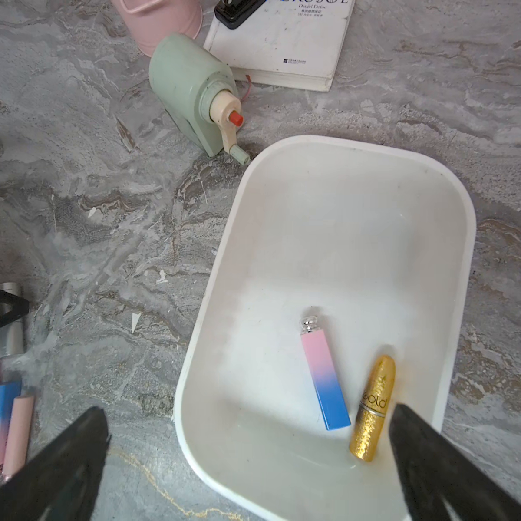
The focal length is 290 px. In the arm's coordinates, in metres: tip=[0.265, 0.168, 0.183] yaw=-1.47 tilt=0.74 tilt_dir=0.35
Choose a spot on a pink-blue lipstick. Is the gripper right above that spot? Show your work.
Pink-blue lipstick: at (327, 379)
Spot straight below the gripper: (296, 370)
Error right in the image ≈ 0.026 m
Error up in the image ≈ -0.005 m
Image right, in the arm's axes = (cos(yaw), sin(yaw)) = (cos(-1.47), sin(-1.47)) = (0.101, -0.995)
Image up, in the arm's axes = (-sin(yaw), cos(yaw)) = (0.995, 0.101)
Move = error right · image right + error up · image up = 0.026 · (0.101, -0.995) + (-0.005) · (0.995, 0.101) = (-0.002, -0.026) m
Target = tip + move = (0.265, 0.168) + (-0.002, -0.026) = (0.263, 0.142) m
Length of the move = √((-0.002)² + (-0.026)²) = 0.026 m
Lined up (within 0.02 m)? 0.026 ≥ 0.02, so no
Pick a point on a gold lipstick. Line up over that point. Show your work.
Gold lipstick: at (374, 405)
Spot straight below the gripper: (296, 370)
Error right in the image ≈ 0.060 m
Error up in the image ≈ -0.021 m
Image right, in the arm's axes = (cos(yaw), sin(yaw)) = (cos(-1.47), sin(-1.47)) = (0.101, -0.995)
Image up, in the arm's axes = (-sin(yaw), cos(yaw)) = (0.995, 0.101)
Move = error right · image right + error up · image up = 0.060 · (0.101, -0.995) + (-0.021) · (0.995, 0.101) = (-0.015, -0.062) m
Target = tip + move = (0.265, 0.168) + (-0.015, -0.062) = (0.250, 0.106) m
Length of the move = √((-0.015)² + (-0.062)²) = 0.064 m
Already lined up (within 0.02 m)? 0.064 ≥ 0.02, so no
